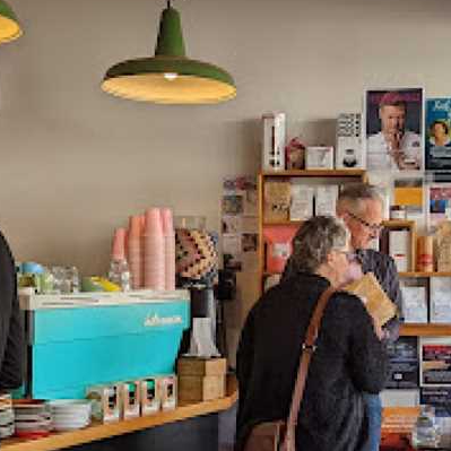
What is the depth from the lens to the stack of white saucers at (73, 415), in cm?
338.1
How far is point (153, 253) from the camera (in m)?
4.52
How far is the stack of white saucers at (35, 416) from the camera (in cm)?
326.8
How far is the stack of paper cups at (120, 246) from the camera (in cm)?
462.9
